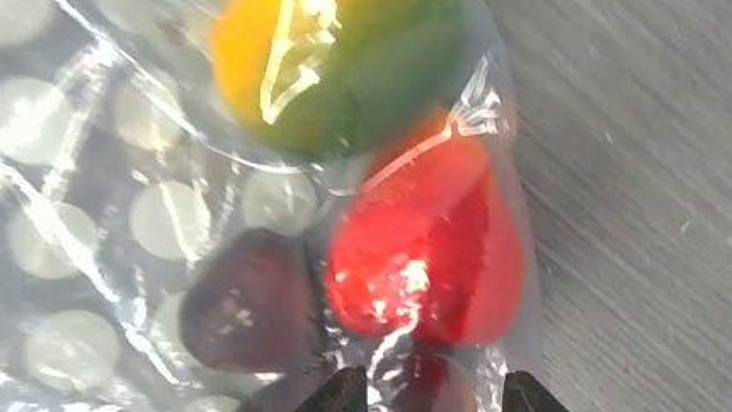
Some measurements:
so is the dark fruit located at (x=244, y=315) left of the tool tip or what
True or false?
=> True.
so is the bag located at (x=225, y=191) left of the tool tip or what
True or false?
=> True.
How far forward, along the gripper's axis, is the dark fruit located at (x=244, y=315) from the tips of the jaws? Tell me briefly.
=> Close to 1.9in.
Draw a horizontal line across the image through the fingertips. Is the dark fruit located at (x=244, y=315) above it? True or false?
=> True.
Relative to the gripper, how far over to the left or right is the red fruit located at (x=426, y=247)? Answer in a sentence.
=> That's 0.1in to the left.
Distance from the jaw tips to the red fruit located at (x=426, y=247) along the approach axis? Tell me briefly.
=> 2.0in more.
